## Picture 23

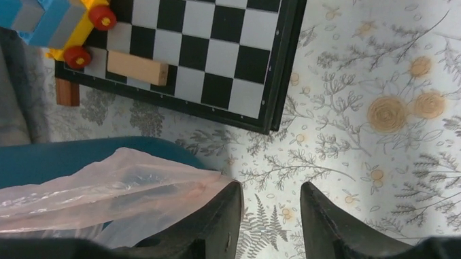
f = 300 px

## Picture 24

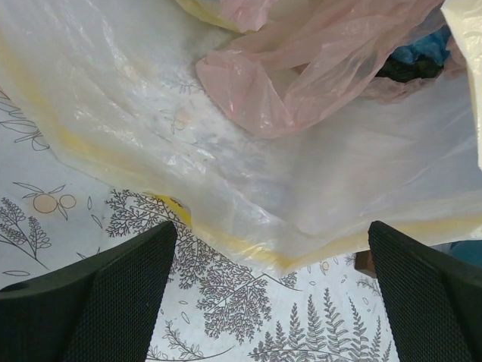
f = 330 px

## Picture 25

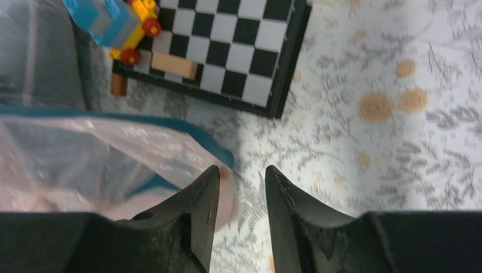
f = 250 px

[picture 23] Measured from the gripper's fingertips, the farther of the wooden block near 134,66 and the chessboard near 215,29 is the wooden block.
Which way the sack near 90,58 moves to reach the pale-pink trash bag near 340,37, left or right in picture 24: right.
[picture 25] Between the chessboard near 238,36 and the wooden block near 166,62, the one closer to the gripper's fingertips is the chessboard.
